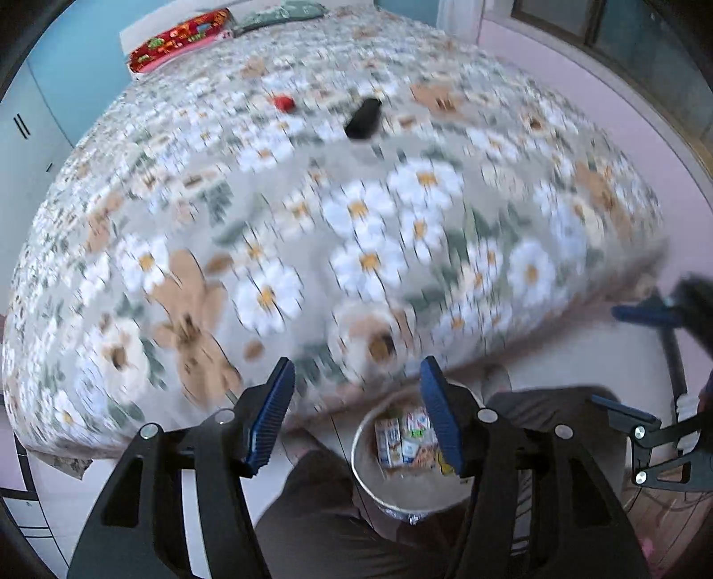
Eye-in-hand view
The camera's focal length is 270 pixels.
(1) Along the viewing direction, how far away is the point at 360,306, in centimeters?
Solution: ~22.9 centimeters
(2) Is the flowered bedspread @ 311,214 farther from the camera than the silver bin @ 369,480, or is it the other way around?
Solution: The silver bin
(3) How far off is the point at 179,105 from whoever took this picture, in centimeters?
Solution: ~45.6 centimeters
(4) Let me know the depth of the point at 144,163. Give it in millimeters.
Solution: ~345 millimeters
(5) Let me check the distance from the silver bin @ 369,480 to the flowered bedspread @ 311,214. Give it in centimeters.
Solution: ~44.1 centimeters
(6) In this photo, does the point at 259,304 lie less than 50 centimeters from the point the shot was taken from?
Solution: Yes
